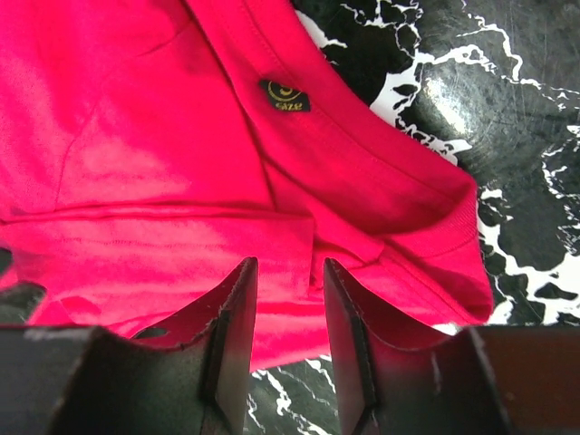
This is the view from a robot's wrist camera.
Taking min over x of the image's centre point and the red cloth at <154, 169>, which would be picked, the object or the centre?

the object

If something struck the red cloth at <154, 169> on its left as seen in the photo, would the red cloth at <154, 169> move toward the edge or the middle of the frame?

the middle

